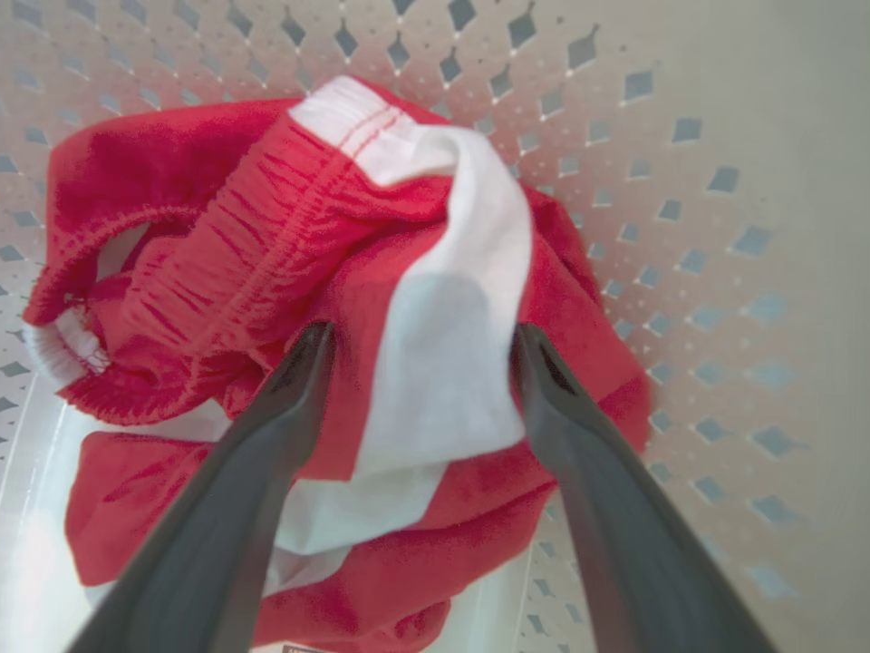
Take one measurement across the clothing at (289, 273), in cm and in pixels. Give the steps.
True size ~ 14.8 cm
Edge pixels: (163, 112), (510, 557)
Apparent size = sqrt((510 - 163)**2 + (557 - 112)**2) = 564 px
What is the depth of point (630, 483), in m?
0.06
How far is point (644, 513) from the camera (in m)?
0.06
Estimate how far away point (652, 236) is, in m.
0.11
